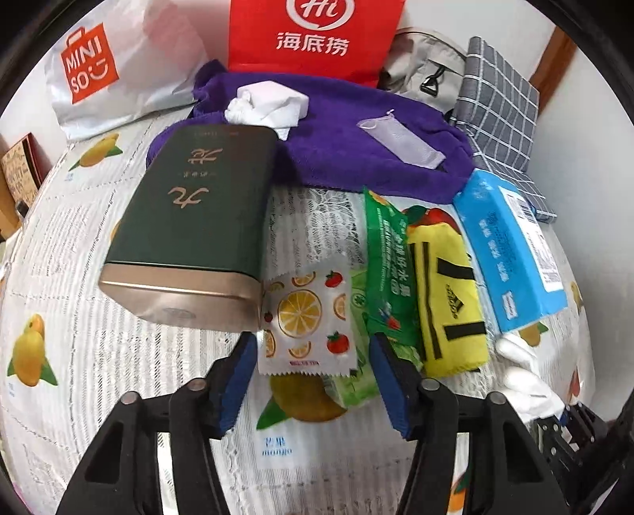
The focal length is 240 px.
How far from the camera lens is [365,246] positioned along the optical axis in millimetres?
187

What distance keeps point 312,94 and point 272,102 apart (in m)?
0.111

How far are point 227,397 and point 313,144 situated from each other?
9.33 inches

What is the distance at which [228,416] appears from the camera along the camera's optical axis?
0.070 m

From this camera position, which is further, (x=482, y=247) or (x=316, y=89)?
(x=316, y=89)

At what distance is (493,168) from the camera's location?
0.296 m

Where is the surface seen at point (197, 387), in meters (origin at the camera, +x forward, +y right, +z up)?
(0.071, -0.040, -0.039)

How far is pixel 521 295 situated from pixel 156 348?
279 mm

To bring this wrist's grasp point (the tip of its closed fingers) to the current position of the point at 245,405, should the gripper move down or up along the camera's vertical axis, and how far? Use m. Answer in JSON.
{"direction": "down", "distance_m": 0.040}

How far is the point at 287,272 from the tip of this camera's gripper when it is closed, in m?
0.054

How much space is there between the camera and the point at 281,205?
188 mm

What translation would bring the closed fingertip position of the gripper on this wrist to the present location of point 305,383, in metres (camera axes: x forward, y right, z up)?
(0.004, -0.004, -0.029)

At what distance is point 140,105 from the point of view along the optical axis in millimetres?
189

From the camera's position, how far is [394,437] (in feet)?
0.413

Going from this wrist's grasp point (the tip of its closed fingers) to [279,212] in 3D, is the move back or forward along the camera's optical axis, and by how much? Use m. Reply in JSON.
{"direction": "forward", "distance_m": 0.055}

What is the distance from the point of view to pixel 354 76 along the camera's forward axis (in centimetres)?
26.7

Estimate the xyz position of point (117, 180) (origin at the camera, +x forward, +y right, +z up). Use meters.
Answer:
(0.171, -0.195, 0.094)

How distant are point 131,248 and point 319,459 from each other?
0.150m

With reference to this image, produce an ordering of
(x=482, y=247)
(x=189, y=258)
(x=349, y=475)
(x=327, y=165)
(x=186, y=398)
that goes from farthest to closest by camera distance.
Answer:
(x=482, y=247)
(x=327, y=165)
(x=349, y=475)
(x=189, y=258)
(x=186, y=398)

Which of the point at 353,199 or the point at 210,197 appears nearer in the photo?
the point at 210,197

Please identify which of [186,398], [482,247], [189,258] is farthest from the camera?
[482,247]

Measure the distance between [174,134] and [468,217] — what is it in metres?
0.273

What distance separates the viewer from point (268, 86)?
22.5 centimetres

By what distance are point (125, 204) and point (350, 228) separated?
200mm

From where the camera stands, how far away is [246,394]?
0.126 metres

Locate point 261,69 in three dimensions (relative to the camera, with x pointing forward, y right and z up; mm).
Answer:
(245, -72, 288)

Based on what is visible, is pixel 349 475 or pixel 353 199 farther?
pixel 353 199
